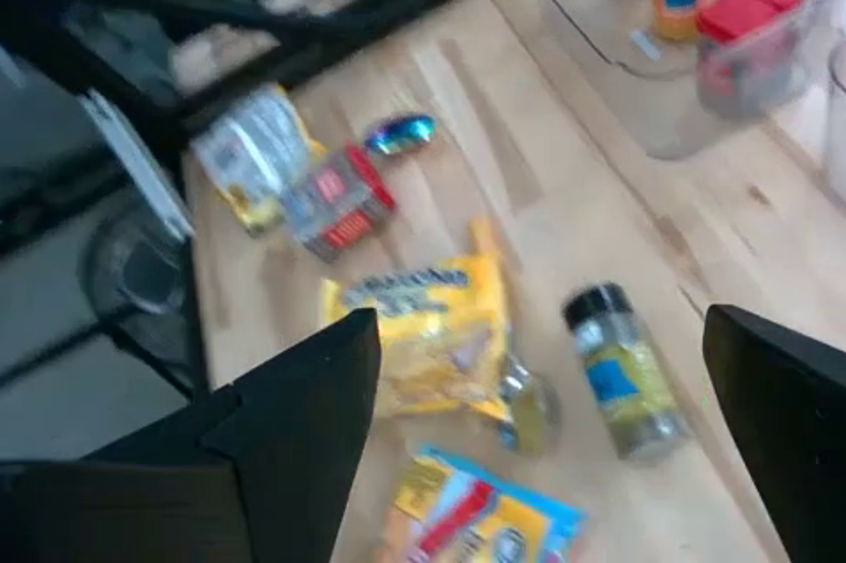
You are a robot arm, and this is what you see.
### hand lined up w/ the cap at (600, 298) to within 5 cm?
No.

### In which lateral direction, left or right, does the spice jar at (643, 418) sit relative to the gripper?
Easy: right.

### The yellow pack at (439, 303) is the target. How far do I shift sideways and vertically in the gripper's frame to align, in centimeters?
It's 5.5 cm to the left and 12.9 cm down in the gripper's frame.

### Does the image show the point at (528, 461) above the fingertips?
No.

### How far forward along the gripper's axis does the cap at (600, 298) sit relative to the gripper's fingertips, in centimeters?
The cap at (600, 298) is 23.4 cm ahead.

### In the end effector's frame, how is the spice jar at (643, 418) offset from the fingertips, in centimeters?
The hand-frame displacement from the fingertips to the spice jar at (643, 418) is 6.9 cm to the right, 15.1 cm down and 17.2 cm forward.

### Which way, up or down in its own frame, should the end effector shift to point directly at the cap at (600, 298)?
In the tool frame, pointing straight at the cap at (600, 298) requires the gripper to move down.

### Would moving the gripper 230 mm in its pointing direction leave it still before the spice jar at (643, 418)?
No.

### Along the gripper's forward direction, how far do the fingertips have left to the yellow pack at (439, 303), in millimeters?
About 271 mm along the axis.

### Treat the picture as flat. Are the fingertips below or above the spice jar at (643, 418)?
The fingertips appear above the spice jar at (643, 418) in the picture.

